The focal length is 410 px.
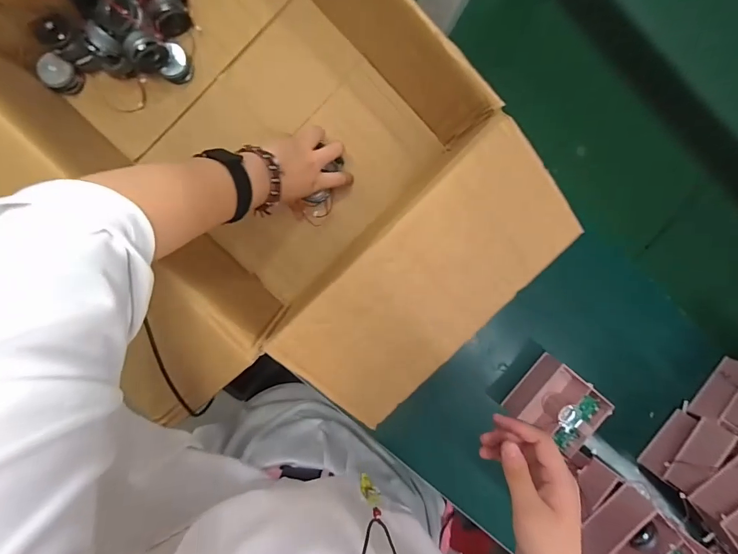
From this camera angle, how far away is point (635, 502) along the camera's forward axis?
0.471 meters

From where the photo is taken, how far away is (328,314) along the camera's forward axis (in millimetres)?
365

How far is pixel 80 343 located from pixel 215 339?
0.611ft

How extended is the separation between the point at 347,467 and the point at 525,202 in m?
0.330

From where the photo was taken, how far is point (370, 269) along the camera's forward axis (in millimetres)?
363

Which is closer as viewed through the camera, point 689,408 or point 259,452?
point 259,452

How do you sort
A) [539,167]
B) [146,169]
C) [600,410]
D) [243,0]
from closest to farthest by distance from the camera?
[146,169]
[539,167]
[243,0]
[600,410]

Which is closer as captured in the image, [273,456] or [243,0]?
[273,456]

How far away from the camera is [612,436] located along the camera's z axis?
0.647 meters

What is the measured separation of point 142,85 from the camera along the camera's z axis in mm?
484

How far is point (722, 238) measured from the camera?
22.96 inches

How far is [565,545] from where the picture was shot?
0.293 metres

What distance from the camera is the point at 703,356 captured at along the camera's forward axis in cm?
60.1

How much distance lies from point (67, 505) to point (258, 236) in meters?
0.410

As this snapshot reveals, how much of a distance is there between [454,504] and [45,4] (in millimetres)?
797

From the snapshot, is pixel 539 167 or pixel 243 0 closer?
pixel 539 167

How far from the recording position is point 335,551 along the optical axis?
0.226m

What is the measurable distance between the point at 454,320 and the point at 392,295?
0.074m

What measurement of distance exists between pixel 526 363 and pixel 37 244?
565 millimetres

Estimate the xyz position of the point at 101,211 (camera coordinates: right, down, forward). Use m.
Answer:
(-0.157, -0.038, 0.238)

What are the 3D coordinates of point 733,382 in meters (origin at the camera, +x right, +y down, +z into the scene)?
(0.503, 0.146, 0.561)

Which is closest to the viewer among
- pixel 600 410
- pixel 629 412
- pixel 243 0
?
pixel 243 0

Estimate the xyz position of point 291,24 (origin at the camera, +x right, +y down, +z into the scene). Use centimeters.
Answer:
(-9.5, -31.0, 49.8)
